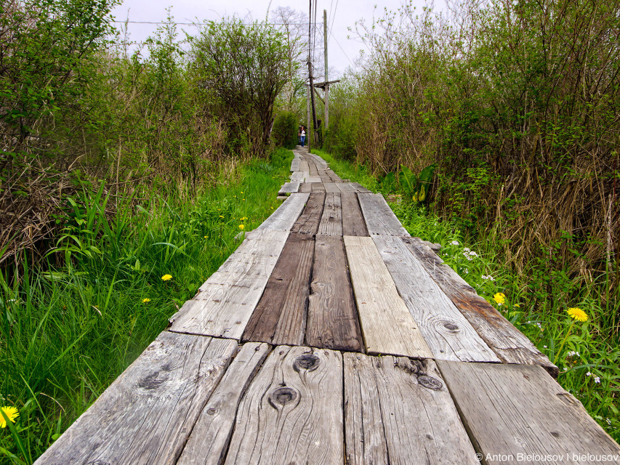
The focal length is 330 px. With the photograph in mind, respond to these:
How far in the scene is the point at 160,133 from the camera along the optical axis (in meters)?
3.91

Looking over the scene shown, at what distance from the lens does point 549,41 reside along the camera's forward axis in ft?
9.53

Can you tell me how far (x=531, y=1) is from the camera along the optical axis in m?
2.94

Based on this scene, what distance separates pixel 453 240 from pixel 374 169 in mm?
4236

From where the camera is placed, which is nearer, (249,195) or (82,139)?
(82,139)

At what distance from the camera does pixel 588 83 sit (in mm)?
2819

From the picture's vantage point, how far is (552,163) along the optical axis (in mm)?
2934

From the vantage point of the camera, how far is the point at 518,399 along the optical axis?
1085 millimetres

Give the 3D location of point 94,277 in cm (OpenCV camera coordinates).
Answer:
(-141, 30, 209)

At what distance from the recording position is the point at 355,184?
6097mm

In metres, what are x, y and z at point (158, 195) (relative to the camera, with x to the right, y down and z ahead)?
(-1.64, -0.41, 3.48)

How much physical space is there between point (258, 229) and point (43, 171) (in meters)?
1.62

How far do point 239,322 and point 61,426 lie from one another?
728mm

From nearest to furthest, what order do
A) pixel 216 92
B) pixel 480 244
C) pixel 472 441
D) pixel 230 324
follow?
pixel 472 441
pixel 230 324
pixel 480 244
pixel 216 92

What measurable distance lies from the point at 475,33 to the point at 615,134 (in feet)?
6.21

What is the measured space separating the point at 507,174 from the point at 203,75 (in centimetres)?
575

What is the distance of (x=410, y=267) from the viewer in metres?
2.21

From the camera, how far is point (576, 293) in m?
2.64

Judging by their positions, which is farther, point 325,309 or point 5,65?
point 5,65

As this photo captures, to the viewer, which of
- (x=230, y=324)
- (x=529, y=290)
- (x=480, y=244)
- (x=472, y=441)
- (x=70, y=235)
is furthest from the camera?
(x=480, y=244)

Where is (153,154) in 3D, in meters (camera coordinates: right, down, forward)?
(-1.85, -0.92, 3.79)

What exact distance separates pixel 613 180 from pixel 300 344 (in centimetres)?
276

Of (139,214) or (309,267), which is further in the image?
(139,214)
